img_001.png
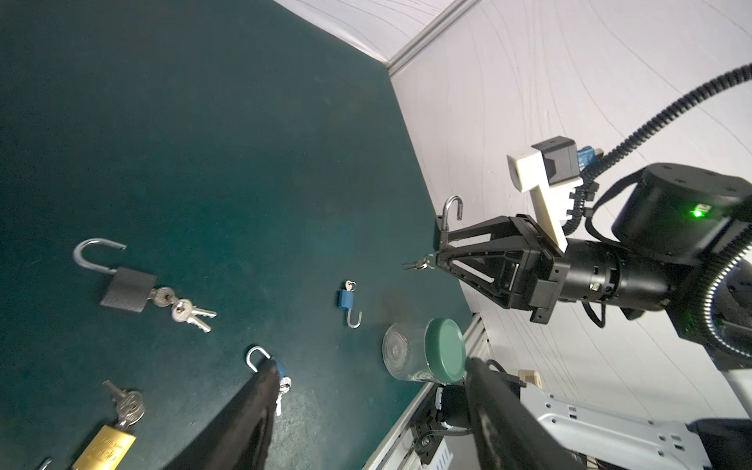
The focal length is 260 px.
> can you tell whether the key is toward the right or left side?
Left.
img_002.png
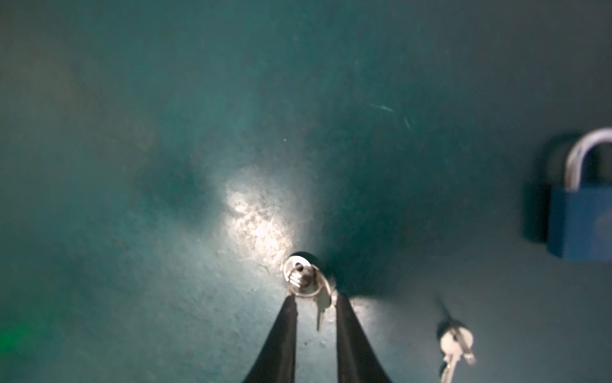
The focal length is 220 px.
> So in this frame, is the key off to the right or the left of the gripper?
Right.
